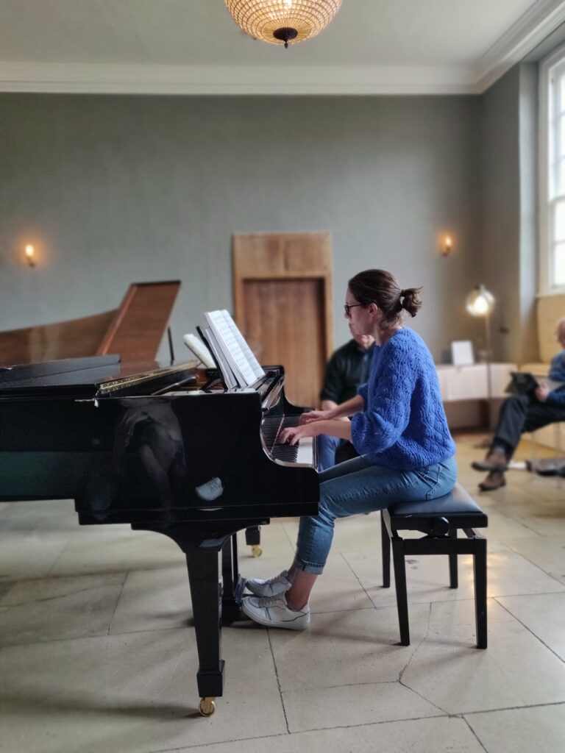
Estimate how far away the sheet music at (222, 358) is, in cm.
187.5
